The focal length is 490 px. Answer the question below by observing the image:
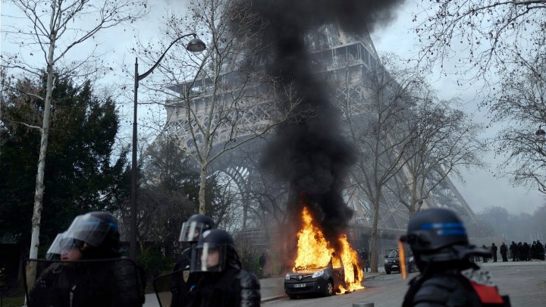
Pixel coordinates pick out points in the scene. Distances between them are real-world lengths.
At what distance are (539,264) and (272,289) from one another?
18.7 metres

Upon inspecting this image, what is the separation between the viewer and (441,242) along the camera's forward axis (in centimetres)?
228

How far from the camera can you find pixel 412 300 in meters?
2.21

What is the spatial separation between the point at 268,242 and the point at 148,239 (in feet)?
42.0

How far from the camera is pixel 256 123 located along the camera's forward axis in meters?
21.3

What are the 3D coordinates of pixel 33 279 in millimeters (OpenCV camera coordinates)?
(-1618, 851, 3342)

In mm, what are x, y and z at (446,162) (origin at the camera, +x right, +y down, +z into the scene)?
(12699, 667, 36219)

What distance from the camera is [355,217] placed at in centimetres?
4578

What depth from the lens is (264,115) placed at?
1903 centimetres

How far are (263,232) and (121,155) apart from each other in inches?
683

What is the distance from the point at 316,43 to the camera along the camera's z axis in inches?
856

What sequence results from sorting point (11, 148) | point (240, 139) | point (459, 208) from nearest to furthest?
point (11, 148)
point (240, 139)
point (459, 208)

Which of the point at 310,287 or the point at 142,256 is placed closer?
the point at 310,287

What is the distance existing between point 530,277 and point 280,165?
1083 centimetres

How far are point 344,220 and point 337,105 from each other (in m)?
10.2

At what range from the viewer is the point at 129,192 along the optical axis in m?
22.0

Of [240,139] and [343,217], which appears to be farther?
[240,139]

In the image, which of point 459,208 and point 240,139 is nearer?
point 240,139

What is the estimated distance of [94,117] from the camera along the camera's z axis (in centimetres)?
2084

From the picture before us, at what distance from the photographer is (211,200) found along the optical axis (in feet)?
89.9

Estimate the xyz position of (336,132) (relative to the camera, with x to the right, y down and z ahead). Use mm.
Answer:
(2787, -934, 21750)

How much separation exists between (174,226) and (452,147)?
20.2m

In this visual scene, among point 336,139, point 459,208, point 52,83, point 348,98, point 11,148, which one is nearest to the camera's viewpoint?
point 52,83
